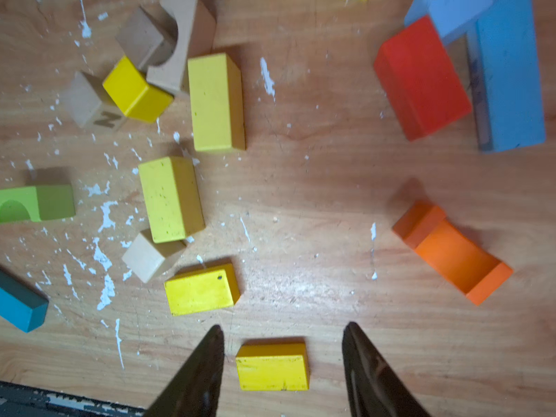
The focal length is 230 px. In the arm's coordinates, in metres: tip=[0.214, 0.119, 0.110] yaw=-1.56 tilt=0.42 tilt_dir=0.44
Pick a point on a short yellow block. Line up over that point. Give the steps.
Short yellow block: at (138, 99)
Where the gripper would land: (310, 259)
Offset right in the picture ≈ -0.127 m
Offset up in the picture ≈ 0.116 m
Picture right, in the arm's axes = (cos(yaw), sin(yaw)) = (cos(-1.56), sin(-1.56)) = (0.011, -1.000)
Picture up, in the arm's axes = (-sin(yaw), cos(yaw)) = (1.000, 0.011)
Move = offset right * picture right + offset up * picture up = -0.127 * (0.011, -1.000) + 0.116 * (1.000, 0.011) = (0.115, 0.128) m
New position = tip + move = (0.214, 0.119) + (0.115, 0.128) = (0.329, 0.247) m
Length of the move = sqrt(0.115^2 + 0.128^2) = 0.172 m
Already lined up (within 0.02 m)? 0.172 >= 0.02, so no
